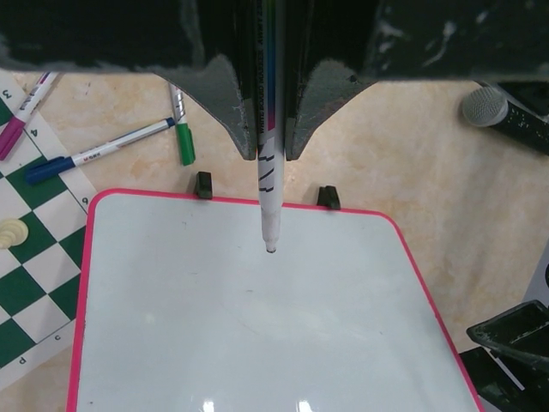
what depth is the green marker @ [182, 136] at 36.4 centimetres.
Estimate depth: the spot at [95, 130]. 33.9 centimetres.
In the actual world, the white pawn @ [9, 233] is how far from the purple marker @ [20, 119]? 9.8 centimetres.
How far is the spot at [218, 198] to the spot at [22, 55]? 34.7 centimetres.
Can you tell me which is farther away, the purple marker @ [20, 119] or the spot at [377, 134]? The spot at [377, 134].
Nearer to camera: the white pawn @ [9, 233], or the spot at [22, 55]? The spot at [22, 55].
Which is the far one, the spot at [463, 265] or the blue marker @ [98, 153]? The spot at [463, 265].
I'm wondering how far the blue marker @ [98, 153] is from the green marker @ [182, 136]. 8.0 centimetres.
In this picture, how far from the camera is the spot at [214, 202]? 37.1 centimetres.
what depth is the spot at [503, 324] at 36.0 centimetres.
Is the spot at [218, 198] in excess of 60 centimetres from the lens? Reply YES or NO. NO.
